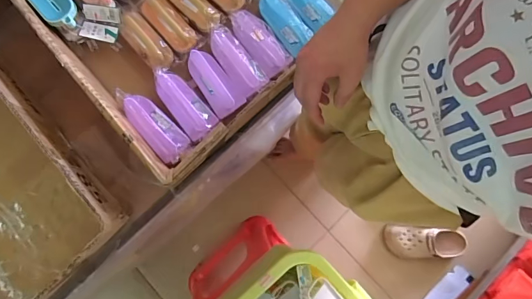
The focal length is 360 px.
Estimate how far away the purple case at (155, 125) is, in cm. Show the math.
Opposite edges: (121, 93), (181, 158)
Actual size ≈ 15.5 cm
Apparent size = √((181 - 121)² + (158 - 93)²) = 88 px
Depth = focal length · actual size / apparent size = 360 · 15.5 / 88 = 63.4 cm
